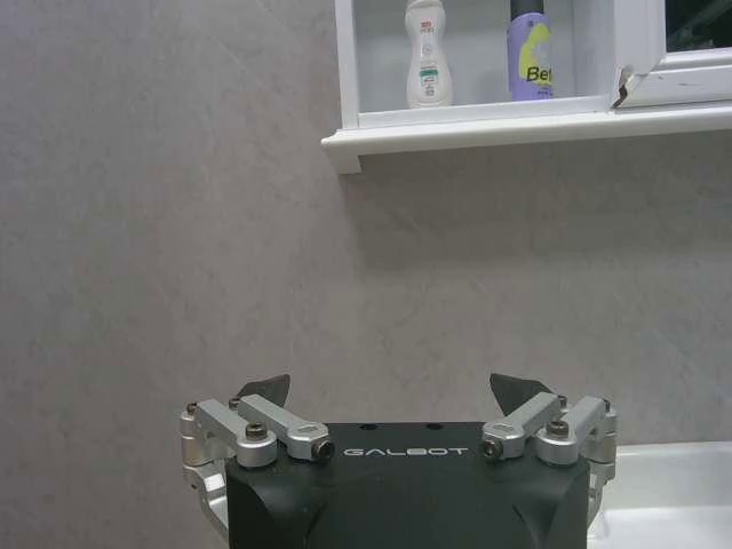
Measured from the camera, the closer of the point at [468, 395] and the point at [547, 86] is the point at [547, 86].
The depth of the point at [50, 447] is 59.4 cm.
The distance from the camera to the point at [114, 29] comes out to 56.7 cm.
The Euclidean distance from the point at [50, 447] to the point at [468, 395] measures 55.4 cm.
